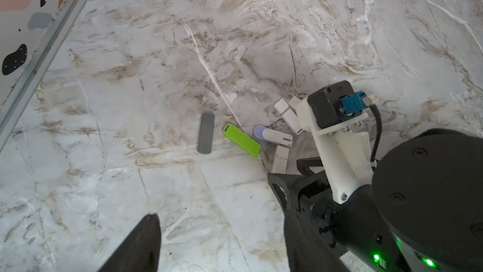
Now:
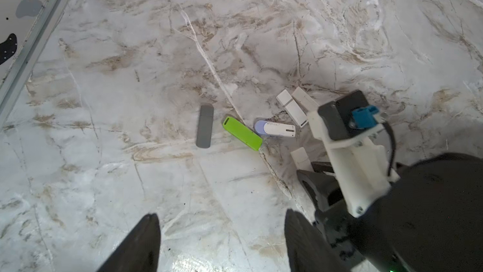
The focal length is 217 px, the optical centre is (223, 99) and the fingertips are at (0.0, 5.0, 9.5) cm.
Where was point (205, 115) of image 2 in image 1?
[206, 122]
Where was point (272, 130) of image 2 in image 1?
[270, 137]
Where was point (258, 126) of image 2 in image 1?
[256, 133]
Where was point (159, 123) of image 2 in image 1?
[162, 129]
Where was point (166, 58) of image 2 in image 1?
[169, 68]
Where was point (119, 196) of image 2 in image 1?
[122, 200]
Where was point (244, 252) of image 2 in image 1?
[244, 257]
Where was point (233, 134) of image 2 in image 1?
[233, 140]
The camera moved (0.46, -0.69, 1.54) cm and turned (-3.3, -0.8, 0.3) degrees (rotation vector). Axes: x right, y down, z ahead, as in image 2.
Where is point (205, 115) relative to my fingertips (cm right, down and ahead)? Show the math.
Same point in image 1: (206, 122)
Lens distortion: small
Corrected for the turn = (206, 122) rotated by (3.3, 0.8, -0.3) degrees = (209, 109)
Shift in y = 109 - 115 = -6 px, too small to triangulate
Depth by eye ≈ 29.3 cm
Right of the camera ≈ -2.5 cm
Down from the camera ≈ 2.0 cm
From the fingertips = (right, down, depth) - fingertips = (-2.5, 2.0, 29.3) - (0.0, 5.0, 9.5) = (-2.5, -3.0, 19.8) cm
If I closed now, would that point be between the fingertips? no
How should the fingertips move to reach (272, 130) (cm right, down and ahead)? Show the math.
Same point in image 1: (270, 137)
Lens distortion: small
Corrected for the turn = (270, 137) rotated by (3.3, 0.8, -0.3) degrees = (273, 124)
Shift in y = 124 - 130 = -6 px, too small to triangulate
Depth by eye ≈ 29.7 cm
Right of the camera ≈ 6.7 cm
Down from the camera ≈ 3.9 cm
From the fingertips = (right, down, depth) - fingertips = (6.7, 3.9, 29.7) - (0.0, 5.0, 9.5) = (6.7, -1.1, 20.2) cm
If I closed now, would that point be between the fingertips? no
